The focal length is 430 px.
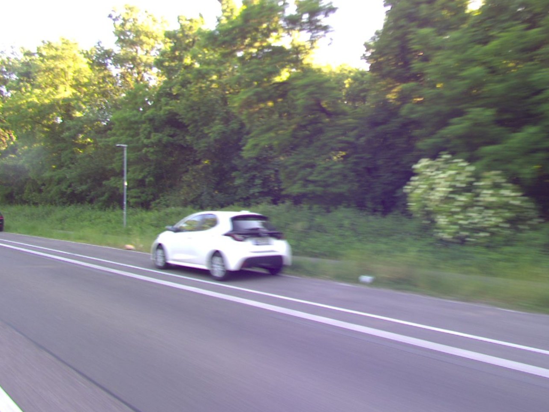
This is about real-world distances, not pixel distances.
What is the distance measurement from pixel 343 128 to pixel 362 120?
87cm

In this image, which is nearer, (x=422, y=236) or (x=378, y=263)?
(x=378, y=263)

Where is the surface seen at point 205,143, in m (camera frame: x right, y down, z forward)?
(-4.26, -3.85, 27.56)

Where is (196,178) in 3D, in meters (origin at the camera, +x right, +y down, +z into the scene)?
(-5.09, -1.76, 29.04)

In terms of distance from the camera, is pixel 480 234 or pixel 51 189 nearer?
pixel 480 234

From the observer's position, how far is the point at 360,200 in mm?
20377

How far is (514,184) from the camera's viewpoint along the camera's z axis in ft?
36.2

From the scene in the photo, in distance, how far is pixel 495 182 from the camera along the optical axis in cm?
1123

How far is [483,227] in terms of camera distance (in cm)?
1144

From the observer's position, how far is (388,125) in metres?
16.0

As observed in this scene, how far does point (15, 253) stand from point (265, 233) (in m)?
9.93

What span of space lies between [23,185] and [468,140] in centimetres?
6414

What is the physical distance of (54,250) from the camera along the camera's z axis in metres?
16.3

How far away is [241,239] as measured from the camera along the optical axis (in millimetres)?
9139

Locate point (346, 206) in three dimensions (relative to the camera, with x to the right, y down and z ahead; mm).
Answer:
(3206, 8, 18769)

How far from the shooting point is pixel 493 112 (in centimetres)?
1090

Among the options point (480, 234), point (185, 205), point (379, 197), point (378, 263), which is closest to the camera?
point (378, 263)

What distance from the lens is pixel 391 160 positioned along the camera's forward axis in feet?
55.8

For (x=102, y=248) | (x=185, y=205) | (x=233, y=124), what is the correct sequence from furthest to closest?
(x=185, y=205), (x=233, y=124), (x=102, y=248)

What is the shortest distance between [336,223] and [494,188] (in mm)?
6193

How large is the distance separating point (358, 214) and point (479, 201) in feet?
17.9

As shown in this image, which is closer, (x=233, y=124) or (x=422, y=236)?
(x=422, y=236)

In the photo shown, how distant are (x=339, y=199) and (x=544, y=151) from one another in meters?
9.49
